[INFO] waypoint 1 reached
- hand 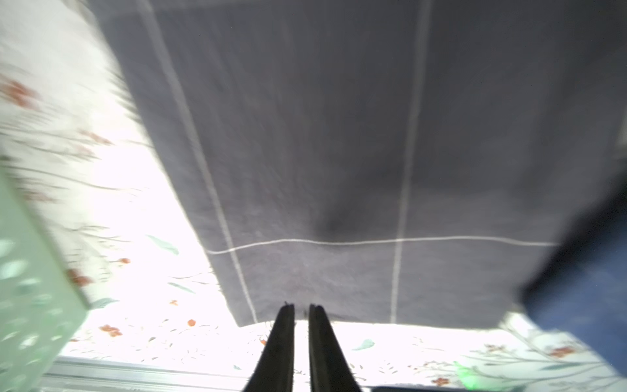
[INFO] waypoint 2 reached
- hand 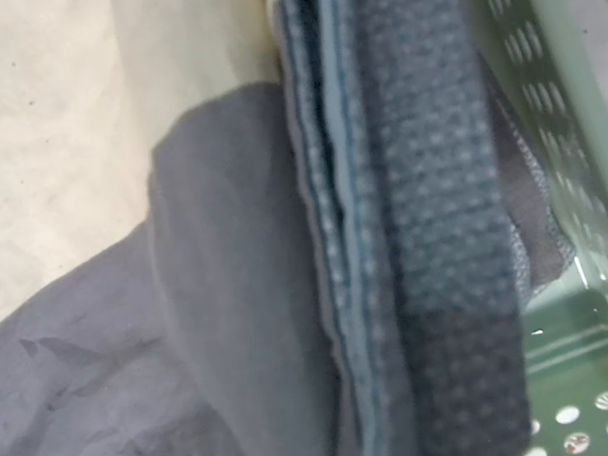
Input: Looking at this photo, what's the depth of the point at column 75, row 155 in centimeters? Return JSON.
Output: {"result_cm": 14.3}
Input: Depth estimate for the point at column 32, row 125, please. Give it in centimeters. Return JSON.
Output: {"result_cm": 14.3}
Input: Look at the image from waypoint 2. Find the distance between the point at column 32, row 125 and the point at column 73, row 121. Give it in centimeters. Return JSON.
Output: {"result_cm": 1.2}
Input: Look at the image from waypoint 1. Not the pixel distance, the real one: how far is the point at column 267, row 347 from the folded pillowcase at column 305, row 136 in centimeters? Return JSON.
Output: {"result_cm": 7.2}
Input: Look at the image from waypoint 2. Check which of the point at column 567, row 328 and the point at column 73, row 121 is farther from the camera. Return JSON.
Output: {"result": "point at column 567, row 328"}
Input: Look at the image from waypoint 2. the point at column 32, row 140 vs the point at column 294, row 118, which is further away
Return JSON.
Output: {"result": "point at column 32, row 140"}
